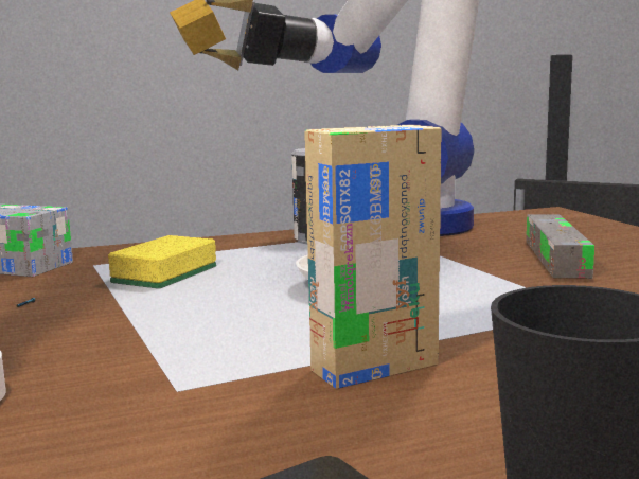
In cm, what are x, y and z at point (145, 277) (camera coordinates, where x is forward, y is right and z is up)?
(79.0, -18.2, -3.9)

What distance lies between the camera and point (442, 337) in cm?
61.7

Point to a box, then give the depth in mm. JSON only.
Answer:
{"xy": [560, 246], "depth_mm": 781}

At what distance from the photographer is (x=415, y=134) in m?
0.513

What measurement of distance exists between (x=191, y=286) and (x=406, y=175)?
352 mm

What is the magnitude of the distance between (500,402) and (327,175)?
0.690ft

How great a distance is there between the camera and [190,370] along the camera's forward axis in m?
0.563

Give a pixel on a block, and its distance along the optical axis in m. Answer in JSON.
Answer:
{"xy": [197, 25], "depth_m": 1.169}

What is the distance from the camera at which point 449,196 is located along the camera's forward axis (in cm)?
103.9

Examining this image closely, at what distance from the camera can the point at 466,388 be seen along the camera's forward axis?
51.5 centimetres

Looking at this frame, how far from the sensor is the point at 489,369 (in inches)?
21.56

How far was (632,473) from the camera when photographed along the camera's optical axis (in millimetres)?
309

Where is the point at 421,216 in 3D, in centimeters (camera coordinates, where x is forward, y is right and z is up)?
(52.7, 7.3, 1.6)

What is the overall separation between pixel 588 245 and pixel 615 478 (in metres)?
0.507

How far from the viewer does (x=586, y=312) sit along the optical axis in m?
0.364

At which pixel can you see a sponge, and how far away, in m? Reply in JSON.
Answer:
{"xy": [162, 261], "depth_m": 0.785}
